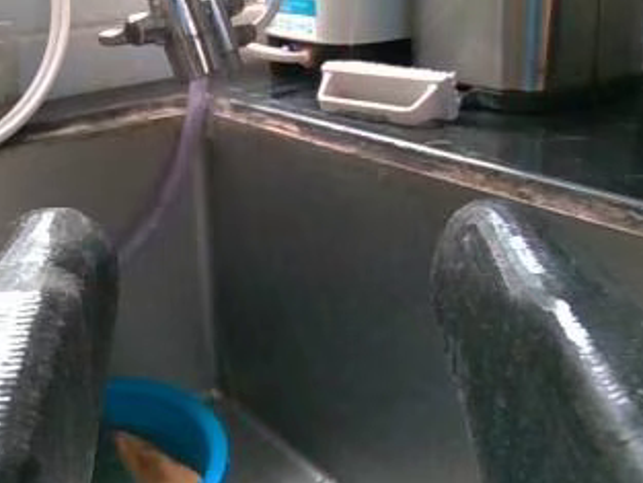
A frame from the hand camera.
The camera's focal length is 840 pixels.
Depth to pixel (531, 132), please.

406 millimeters.

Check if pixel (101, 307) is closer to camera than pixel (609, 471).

No.

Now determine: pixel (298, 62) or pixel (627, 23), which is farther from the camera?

Pixel (298, 62).

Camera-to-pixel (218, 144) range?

517 millimeters.

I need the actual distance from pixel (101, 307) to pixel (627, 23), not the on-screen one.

430 millimeters.

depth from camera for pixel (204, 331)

574 millimeters.

